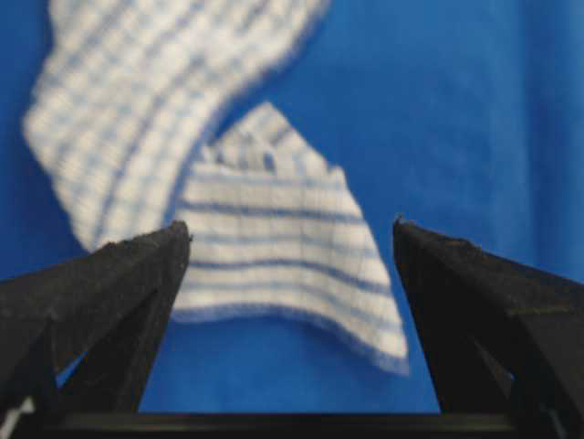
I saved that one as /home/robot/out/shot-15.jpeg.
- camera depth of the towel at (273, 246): 26.7 cm
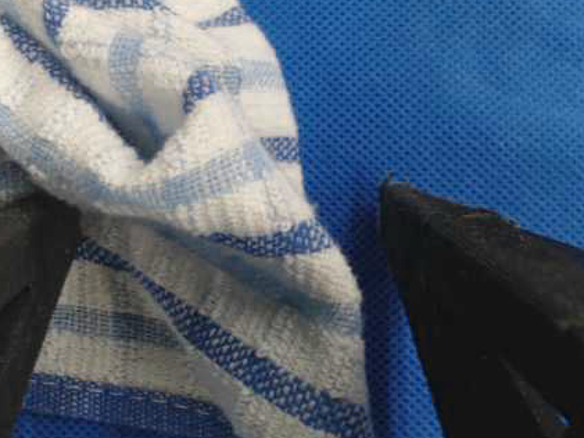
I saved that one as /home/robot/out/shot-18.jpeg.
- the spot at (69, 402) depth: 15.4 cm
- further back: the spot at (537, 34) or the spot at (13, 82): The spot at (537, 34)
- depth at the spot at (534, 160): 14.6 cm
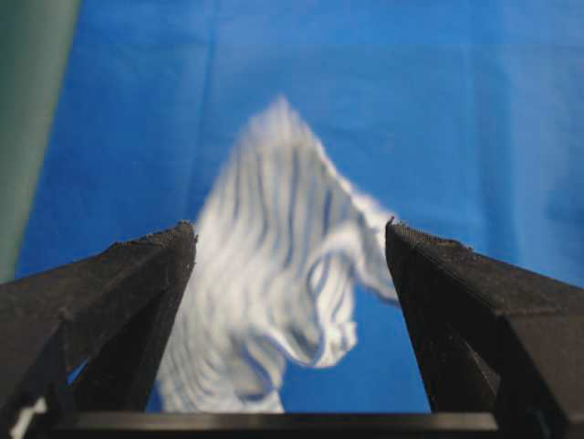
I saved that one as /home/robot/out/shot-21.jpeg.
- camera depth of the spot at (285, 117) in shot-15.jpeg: 28.1 cm
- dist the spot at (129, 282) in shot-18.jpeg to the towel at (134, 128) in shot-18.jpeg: 3.1 cm
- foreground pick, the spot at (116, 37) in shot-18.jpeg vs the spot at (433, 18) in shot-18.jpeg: The spot at (116, 37) in shot-18.jpeg
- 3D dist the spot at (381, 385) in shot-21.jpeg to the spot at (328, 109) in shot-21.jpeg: 27.1 cm
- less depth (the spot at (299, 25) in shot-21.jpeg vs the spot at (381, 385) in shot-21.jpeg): The spot at (381, 385) in shot-21.jpeg
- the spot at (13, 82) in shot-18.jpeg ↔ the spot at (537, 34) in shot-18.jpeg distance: 8.5 cm
